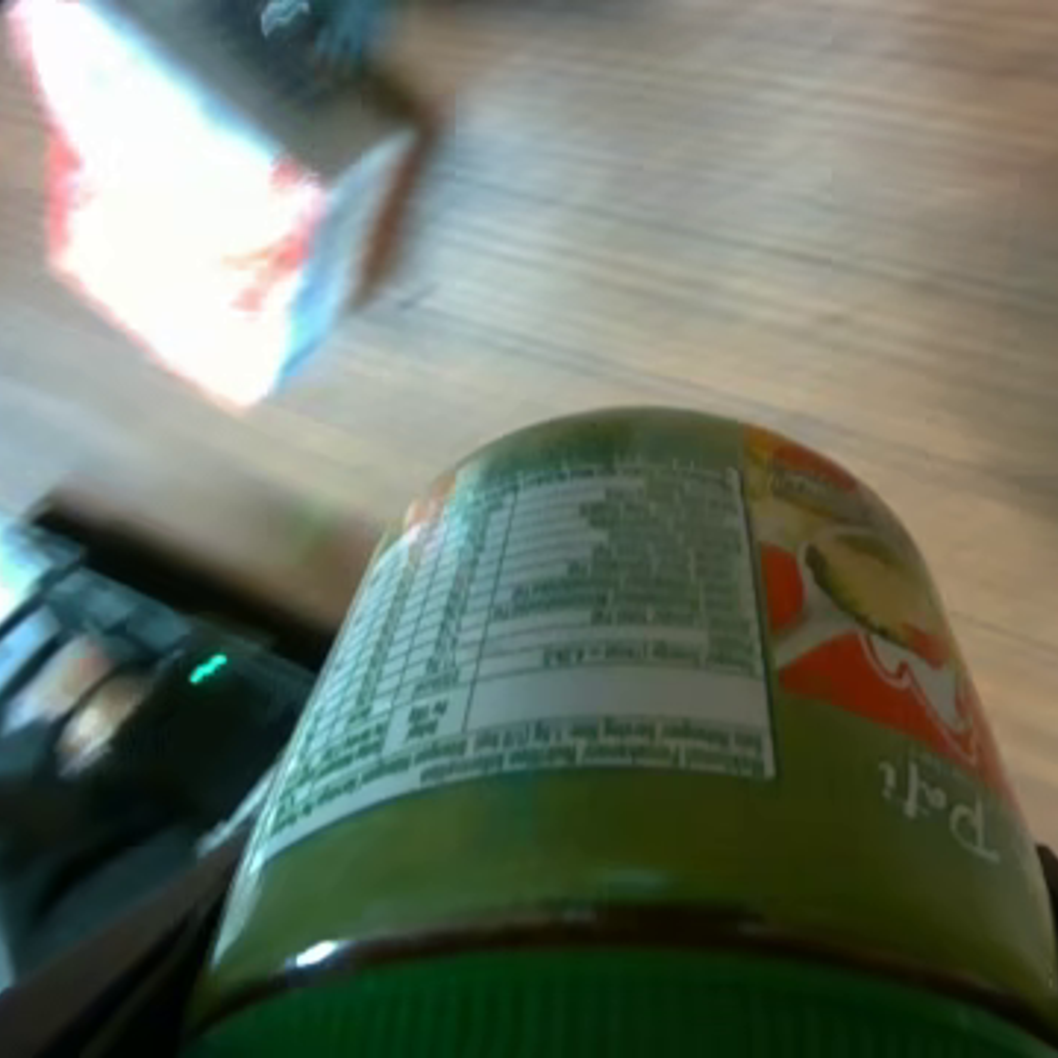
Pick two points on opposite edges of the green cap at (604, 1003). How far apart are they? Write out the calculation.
Real span ≈ 4.2 cm
Endpoints: (257, 1003), (965, 1003)
Span in pixels = 965 − 257 = 708 px
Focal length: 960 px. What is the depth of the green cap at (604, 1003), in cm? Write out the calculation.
Depth = focal length × real span ÷ span in pixels = 960 × 4.2 ÷ 708 = 5.7 cm
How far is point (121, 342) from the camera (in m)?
0.289
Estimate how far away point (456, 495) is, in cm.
9.2
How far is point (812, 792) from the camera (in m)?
0.062
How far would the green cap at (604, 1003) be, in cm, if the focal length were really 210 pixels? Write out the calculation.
Depth = focal length × real span ÷ span in pixels = 210 × 4.2 ÷ 708 = 1.2 cm
